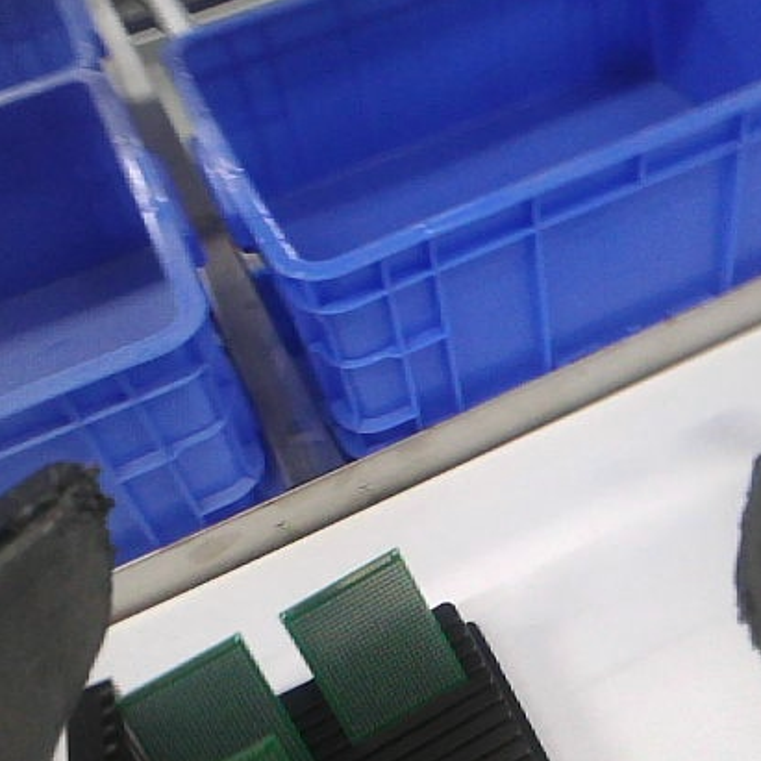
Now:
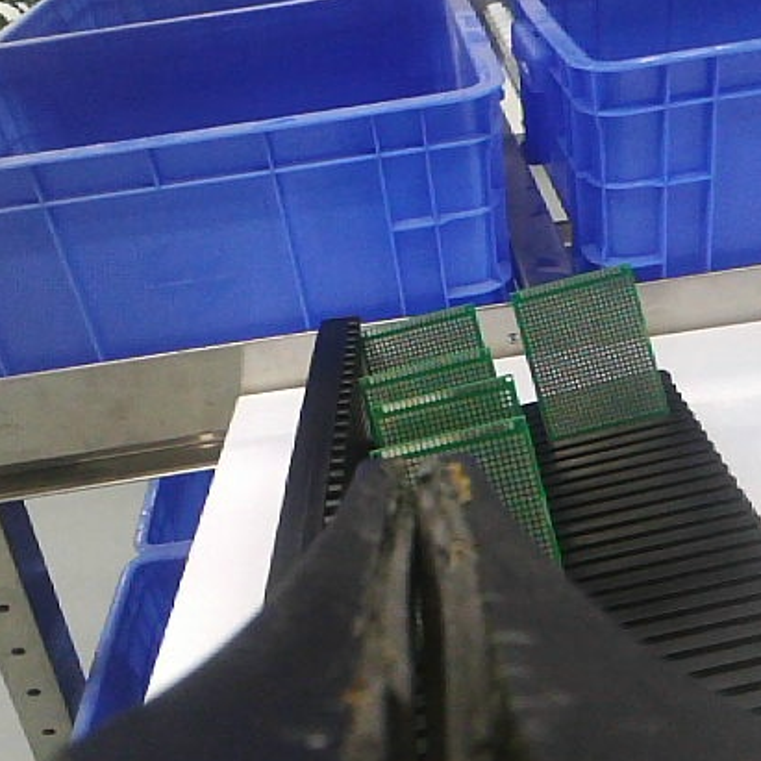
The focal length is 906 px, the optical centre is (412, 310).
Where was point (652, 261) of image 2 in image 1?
[406, 416]
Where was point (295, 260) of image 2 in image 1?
hidden
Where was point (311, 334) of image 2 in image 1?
hidden
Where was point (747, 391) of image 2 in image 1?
[525, 558]
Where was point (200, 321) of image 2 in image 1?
out of view
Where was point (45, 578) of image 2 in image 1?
out of view
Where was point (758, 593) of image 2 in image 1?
out of view
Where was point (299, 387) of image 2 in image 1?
hidden
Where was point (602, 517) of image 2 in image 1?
out of view
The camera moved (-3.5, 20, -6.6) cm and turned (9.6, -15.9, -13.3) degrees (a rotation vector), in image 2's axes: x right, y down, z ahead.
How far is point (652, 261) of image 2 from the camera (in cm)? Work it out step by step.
Same point in image 1: (406, 416)
Lens distortion: small
Without the rotation = (406, 416) rotated by (-9.6, 15.9, 13.3) degrees = (621, 606)
Disparity in y = 606 - 261 = 345 px
Pixels from centre = 606 - 310 = 296 px
Depth = (focal length * move down - pixels from centre * move ahead) / disparity = (906 * 20 - 296 * (-6.6)) / 345 = (18120 - (-1953.6)) / 345 = 20073.6 / 345 = 58.2 cm
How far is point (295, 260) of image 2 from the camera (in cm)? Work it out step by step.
Same point in image 1: hidden, so can't triangulate
Depth by eye: about 57.1 cm
